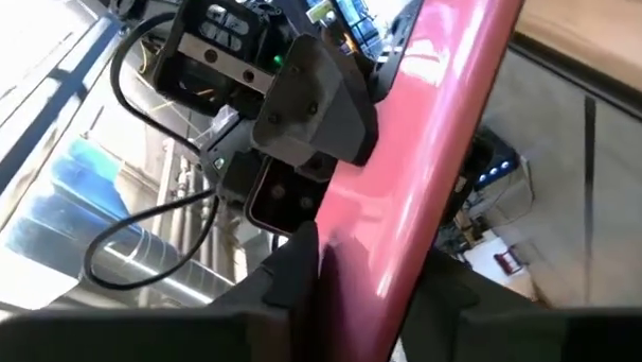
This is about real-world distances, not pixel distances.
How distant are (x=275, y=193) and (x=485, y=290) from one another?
0.152 metres

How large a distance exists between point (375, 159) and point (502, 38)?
4.6 cm

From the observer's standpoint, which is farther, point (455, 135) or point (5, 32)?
point (5, 32)

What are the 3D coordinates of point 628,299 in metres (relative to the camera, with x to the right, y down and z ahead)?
(2.377, 0.917, 2.619)

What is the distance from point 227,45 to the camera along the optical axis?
0.172m

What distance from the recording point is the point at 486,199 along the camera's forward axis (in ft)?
10.341

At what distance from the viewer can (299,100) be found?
14.3 centimetres

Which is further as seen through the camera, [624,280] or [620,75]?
[624,280]

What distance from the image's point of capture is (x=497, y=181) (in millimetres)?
3214

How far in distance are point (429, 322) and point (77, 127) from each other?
136.91 inches

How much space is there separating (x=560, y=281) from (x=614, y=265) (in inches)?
63.87

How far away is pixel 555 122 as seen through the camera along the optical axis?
2.096 m

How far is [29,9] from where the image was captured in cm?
269.5

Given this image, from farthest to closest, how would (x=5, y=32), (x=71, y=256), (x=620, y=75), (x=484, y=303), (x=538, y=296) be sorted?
(x=538, y=296) > (x=5, y=32) > (x=71, y=256) > (x=620, y=75) > (x=484, y=303)

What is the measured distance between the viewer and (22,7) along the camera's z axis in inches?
104.14

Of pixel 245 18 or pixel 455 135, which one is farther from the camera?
pixel 245 18

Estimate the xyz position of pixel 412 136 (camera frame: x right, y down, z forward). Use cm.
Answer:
(2.3, -1.1, 8.6)

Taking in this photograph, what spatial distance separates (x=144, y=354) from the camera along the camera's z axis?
0.035 metres

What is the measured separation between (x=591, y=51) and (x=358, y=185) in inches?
16.64

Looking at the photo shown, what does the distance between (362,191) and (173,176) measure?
12.526 ft

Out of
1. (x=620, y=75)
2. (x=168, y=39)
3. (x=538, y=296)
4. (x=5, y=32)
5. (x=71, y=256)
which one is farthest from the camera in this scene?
(x=538, y=296)

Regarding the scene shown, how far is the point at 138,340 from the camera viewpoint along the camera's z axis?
35mm

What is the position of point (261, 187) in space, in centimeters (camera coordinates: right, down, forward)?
(-3.5, 0.4, 20.2)
